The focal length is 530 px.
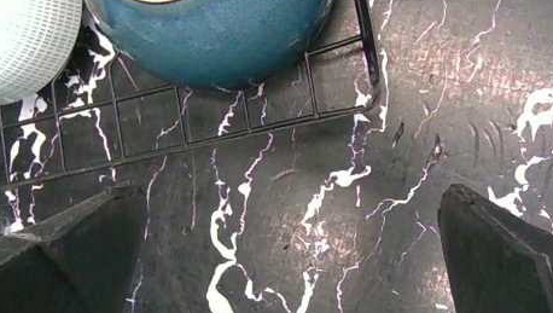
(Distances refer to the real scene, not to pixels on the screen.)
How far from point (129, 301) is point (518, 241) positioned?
0.27 meters

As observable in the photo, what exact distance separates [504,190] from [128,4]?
203 mm

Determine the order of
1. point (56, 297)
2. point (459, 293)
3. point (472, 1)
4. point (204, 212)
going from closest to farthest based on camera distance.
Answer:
point (56, 297) < point (459, 293) < point (472, 1) < point (204, 212)

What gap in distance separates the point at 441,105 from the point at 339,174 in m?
0.07

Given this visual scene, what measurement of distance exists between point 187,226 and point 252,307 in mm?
59

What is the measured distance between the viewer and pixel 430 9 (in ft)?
0.88

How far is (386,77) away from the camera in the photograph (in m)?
0.28

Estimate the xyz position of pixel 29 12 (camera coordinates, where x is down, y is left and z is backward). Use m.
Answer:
(-0.070, 0.120, -0.260)

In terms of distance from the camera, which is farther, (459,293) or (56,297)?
(459,293)

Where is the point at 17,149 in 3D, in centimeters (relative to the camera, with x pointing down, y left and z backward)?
(-0.5, 15.7, -33.0)

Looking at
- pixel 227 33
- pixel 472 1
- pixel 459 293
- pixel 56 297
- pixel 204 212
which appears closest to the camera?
pixel 56 297

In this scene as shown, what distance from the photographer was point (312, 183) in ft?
0.95

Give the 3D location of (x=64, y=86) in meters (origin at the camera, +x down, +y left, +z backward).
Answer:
(-0.042, 0.125, -0.319)

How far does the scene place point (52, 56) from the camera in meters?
0.28

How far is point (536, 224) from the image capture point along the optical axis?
0.27 meters

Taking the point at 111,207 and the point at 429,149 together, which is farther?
the point at 429,149

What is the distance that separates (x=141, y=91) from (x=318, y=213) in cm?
12.4

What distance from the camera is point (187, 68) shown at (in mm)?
231

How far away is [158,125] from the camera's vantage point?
308 mm

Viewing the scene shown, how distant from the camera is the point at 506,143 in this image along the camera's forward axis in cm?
26.5

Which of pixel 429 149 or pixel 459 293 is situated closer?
pixel 459 293

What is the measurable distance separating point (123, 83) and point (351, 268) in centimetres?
16.8

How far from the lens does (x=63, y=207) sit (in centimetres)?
32.7
